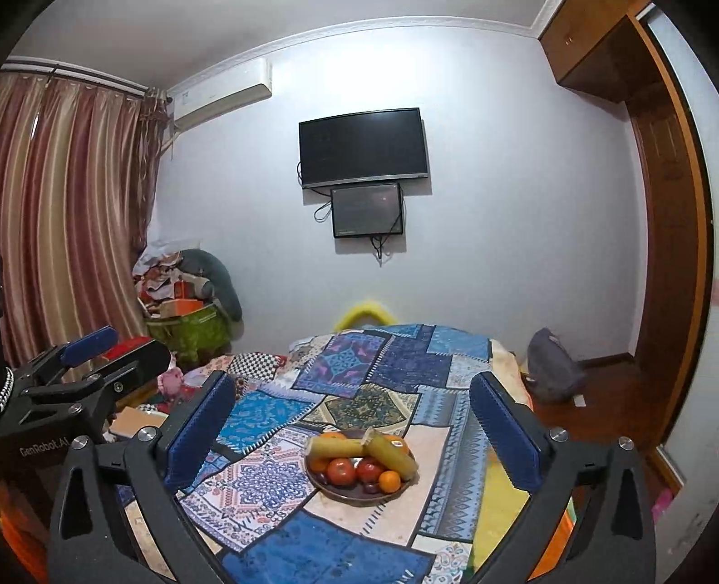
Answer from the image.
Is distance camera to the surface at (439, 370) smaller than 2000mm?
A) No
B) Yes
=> B) Yes
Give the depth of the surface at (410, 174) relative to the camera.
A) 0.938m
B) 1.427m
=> B) 1.427m
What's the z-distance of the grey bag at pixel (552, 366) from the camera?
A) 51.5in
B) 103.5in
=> A) 51.5in
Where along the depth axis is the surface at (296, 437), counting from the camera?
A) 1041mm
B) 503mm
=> B) 503mm
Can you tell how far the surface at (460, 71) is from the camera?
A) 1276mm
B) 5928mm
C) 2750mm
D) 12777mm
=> A) 1276mm
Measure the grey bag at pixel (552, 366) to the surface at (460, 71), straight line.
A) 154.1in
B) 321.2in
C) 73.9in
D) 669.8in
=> C) 73.9in
